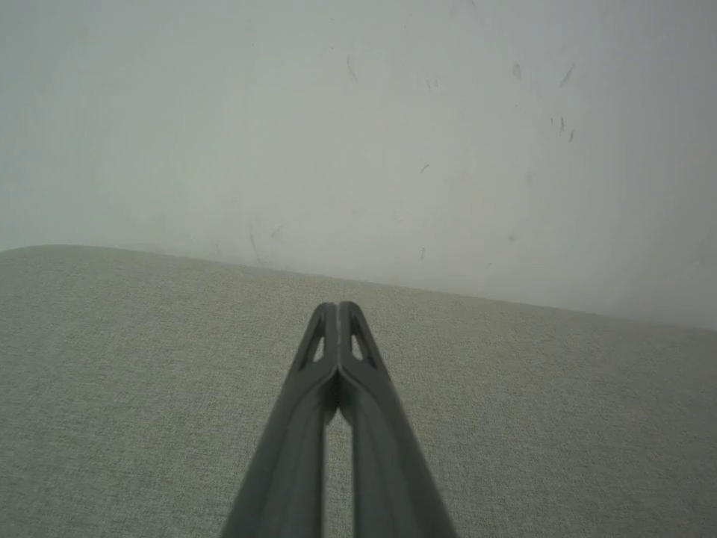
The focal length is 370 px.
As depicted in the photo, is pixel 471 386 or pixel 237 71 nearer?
pixel 471 386

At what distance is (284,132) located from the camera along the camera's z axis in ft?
1.56

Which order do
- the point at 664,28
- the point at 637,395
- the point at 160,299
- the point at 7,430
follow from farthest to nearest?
1. the point at 664,28
2. the point at 160,299
3. the point at 637,395
4. the point at 7,430

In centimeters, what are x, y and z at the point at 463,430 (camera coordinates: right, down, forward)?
(6.5, 10.0, 23.1)

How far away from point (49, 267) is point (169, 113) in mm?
236

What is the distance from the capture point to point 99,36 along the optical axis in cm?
42.0

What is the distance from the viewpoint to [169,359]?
261 millimetres

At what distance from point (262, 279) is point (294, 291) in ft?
0.13

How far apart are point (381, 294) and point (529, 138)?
299mm

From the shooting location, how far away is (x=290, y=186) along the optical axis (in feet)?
1.68

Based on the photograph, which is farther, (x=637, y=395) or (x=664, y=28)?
(x=664, y=28)

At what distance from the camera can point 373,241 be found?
550mm

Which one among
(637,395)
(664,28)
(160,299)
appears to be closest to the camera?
(637,395)

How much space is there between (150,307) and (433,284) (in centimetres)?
40.0

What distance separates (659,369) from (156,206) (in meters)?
0.61

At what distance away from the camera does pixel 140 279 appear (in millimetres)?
352

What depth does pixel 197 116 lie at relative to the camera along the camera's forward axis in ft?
1.53

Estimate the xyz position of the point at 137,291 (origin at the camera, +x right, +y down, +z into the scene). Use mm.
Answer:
(-204, 21, 333)

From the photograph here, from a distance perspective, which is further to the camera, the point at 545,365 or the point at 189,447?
the point at 545,365

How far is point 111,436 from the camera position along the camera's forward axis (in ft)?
0.68

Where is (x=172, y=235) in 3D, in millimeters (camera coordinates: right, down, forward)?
(-284, -50, 552)

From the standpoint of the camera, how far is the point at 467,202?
20.37 inches

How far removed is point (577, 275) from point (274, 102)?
509mm
